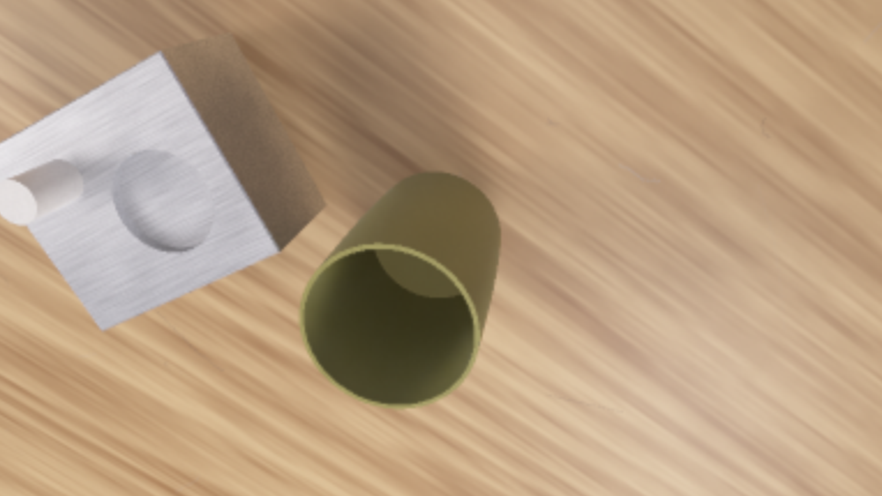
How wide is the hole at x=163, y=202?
0.030 meters
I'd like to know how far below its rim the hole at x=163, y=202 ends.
0.004 meters
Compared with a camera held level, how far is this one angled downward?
67 degrees
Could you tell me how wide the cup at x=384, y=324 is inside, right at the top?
0.044 meters
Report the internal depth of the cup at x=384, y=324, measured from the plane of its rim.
0.066 meters
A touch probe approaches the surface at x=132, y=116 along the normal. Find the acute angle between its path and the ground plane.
90 degrees
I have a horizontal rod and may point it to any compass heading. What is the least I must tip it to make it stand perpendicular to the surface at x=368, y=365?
0 degrees
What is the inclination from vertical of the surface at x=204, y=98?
1 degree
